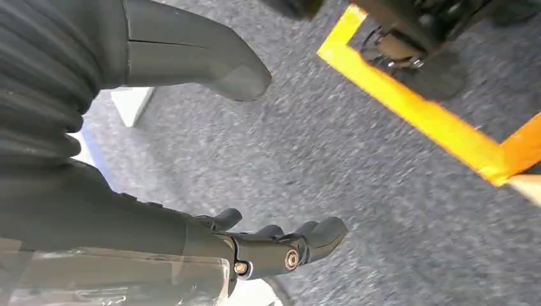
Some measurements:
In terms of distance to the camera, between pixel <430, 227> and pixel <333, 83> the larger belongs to pixel <333, 83>.
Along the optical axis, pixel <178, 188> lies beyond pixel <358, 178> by 0.422 m.
